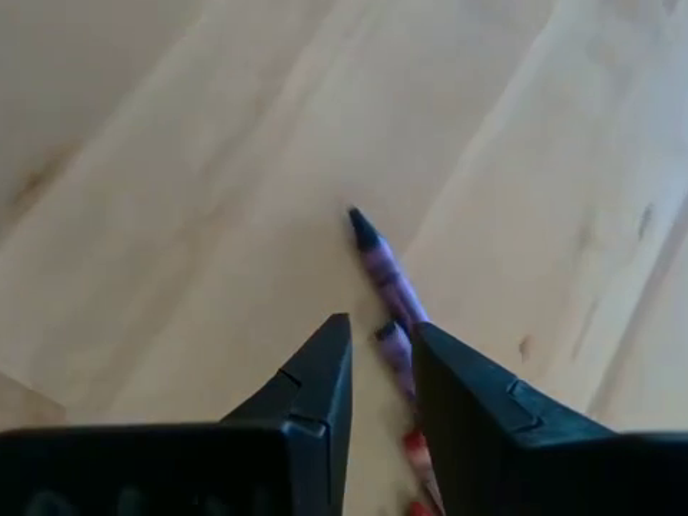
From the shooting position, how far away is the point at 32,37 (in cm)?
12.4

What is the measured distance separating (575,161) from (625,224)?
0.032 meters

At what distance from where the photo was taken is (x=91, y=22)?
0.128 m

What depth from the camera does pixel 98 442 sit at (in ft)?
0.116

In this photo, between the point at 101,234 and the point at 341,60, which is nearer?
the point at 101,234

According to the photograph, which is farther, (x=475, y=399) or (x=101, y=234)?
(x=101, y=234)

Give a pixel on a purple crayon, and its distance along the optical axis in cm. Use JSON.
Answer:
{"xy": [386, 270], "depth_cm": 14.2}

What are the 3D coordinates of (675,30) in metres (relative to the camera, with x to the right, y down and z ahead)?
(0.139, -0.095, 0.191)

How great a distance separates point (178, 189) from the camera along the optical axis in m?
0.131

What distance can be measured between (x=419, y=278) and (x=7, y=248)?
0.375ft

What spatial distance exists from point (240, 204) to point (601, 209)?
13.2 centimetres

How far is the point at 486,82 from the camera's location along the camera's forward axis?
0.163 metres

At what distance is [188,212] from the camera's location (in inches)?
5.16

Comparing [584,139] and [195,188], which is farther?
[584,139]

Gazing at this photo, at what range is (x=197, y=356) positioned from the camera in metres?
0.128

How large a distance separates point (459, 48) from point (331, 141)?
0.060m

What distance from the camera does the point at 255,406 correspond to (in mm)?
65

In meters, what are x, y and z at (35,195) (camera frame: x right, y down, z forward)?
(-0.080, -0.016, 0.121)
